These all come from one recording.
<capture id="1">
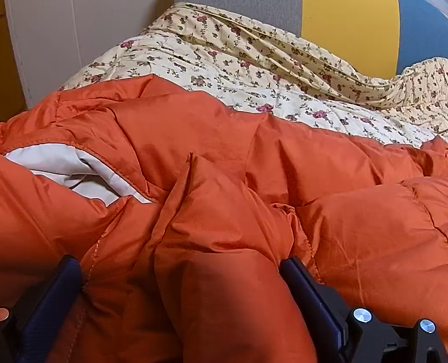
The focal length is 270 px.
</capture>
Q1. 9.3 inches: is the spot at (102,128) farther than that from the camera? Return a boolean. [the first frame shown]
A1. false

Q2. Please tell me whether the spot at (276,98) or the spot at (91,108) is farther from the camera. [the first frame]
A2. spot at (276,98)

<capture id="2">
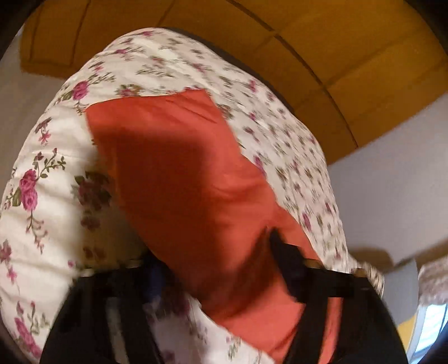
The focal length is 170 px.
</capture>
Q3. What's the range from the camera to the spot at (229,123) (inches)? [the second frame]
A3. 9

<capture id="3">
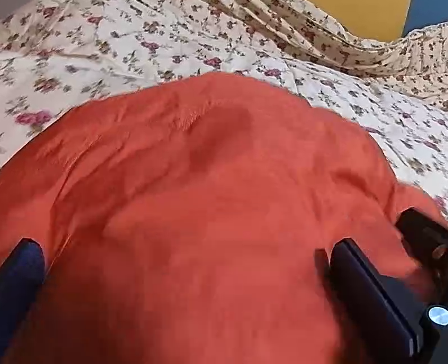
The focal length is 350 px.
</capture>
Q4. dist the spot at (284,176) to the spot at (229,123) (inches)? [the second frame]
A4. 5

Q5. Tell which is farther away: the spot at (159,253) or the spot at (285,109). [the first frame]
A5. spot at (285,109)

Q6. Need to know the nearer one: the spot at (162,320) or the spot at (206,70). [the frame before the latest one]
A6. spot at (162,320)

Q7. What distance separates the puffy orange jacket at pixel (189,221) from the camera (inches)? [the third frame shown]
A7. 4

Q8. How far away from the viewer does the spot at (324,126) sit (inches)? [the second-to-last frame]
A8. 36

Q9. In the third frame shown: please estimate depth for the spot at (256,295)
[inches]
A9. 4

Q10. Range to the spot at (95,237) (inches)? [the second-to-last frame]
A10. 3

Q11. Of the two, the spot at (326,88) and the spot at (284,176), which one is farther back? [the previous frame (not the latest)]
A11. spot at (326,88)

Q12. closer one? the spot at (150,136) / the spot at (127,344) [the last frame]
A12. spot at (127,344)

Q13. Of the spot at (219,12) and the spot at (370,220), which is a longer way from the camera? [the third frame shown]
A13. spot at (219,12)

